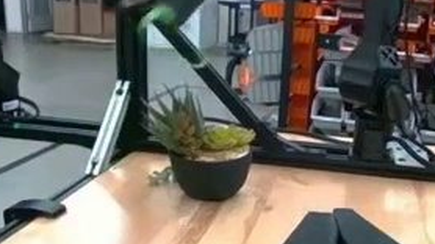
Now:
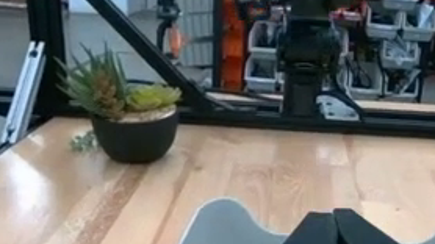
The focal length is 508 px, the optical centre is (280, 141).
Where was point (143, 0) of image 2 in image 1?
[214, 37]
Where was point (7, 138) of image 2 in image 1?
[91, 170]
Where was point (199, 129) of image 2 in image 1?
[269, 169]
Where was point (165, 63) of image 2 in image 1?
[239, 104]
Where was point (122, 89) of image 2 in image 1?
[200, 129]
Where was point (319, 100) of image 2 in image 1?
[390, 146]
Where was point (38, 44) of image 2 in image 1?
[124, 83]
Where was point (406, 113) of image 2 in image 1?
out of view
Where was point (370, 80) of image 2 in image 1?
out of view
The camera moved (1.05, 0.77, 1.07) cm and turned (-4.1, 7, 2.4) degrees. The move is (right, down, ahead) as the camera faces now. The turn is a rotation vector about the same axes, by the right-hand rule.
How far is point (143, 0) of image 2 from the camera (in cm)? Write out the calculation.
In image 1: (214, 37)
Lens distortion: small
With the camera's turn undone = (214, 37) rotated by (4.1, -7, -2.4) degrees = (142, 0)
Shift in x = 142 − 143 = -1 px, too small to triangulate
Depth ≈ 476.7 cm
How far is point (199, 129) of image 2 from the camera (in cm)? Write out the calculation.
In image 1: (269, 169)
Lens distortion: small
With the camera's turn undone = (269, 169) rotated by (4.1, -7, -2.4) degrees = (207, 134)
Shift in x = 207 − 199 = 8 px, too small to triangulate
Depth ≈ 70.1 cm
